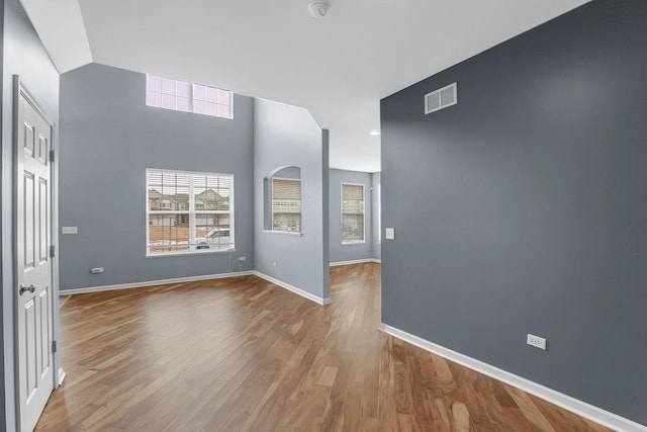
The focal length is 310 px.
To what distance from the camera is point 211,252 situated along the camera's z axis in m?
6.62

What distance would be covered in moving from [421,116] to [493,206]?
122cm

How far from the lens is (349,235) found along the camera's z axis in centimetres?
881

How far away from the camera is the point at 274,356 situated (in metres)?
2.95

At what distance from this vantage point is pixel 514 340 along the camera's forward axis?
242 cm

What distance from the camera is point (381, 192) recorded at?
147 inches

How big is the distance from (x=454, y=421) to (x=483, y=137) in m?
2.17

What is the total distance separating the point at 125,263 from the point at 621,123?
6899mm

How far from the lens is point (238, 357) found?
9.61 ft

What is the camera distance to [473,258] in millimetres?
2730

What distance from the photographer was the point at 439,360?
2.87 meters

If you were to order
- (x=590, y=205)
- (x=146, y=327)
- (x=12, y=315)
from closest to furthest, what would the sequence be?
(x=12, y=315) → (x=590, y=205) → (x=146, y=327)

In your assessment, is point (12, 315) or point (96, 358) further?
point (96, 358)

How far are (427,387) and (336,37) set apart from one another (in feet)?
9.21

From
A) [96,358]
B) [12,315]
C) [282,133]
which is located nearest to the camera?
[12,315]

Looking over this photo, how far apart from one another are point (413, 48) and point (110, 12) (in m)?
2.23

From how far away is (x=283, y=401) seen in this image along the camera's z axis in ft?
7.36

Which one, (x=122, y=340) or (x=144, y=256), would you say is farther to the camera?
(x=144, y=256)

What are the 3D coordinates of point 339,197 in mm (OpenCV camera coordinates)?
(433, -503, 8523)

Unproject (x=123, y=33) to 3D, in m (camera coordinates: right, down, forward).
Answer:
(-1.49, -1.35, 2.29)

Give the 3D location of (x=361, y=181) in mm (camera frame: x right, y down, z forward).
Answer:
(1107, -1004, 9000)

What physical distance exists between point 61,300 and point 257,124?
474 cm
